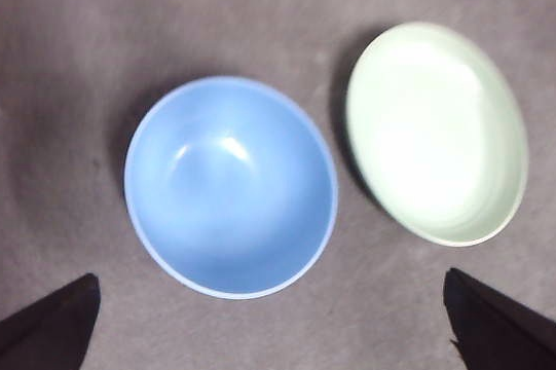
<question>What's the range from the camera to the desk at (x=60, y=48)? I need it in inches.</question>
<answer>12.2 inches</answer>
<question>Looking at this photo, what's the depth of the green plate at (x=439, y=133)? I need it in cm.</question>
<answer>43.3 centimetres</answer>
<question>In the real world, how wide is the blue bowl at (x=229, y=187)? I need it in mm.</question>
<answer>137 millimetres</answer>
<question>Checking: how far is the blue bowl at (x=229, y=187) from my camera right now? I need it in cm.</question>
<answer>33.2 centimetres</answer>
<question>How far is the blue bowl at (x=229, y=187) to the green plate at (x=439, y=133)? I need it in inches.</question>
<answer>8.5 inches</answer>
